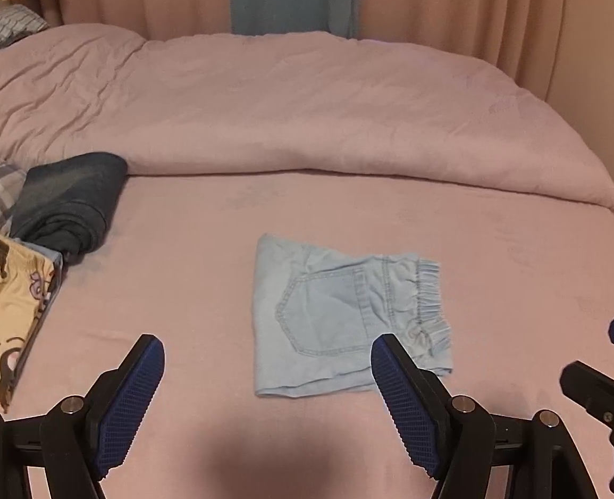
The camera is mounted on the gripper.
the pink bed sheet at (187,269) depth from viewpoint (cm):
42
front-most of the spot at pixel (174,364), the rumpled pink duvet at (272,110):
spot at pixel (174,364)
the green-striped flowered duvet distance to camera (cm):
Not in frame.
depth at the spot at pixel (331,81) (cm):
71
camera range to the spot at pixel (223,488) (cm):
25
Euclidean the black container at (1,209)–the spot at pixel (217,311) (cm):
Not visible.
